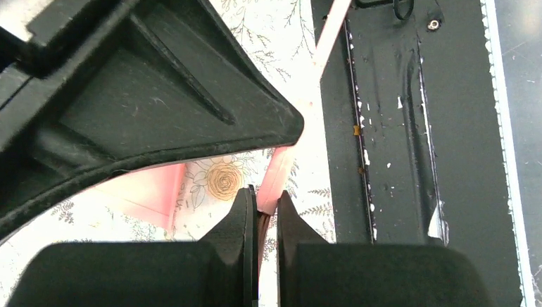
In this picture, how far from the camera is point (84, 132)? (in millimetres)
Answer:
Point (84, 132) sits about 83 millimetres away.
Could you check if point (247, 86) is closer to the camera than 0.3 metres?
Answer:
yep
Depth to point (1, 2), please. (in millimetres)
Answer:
The camera is 61 millimetres from point (1, 2).
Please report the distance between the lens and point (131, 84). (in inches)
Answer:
Roughly 3.6 inches from the viewpoint.
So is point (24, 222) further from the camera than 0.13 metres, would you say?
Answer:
nope
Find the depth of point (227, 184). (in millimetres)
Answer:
316 millimetres or so.
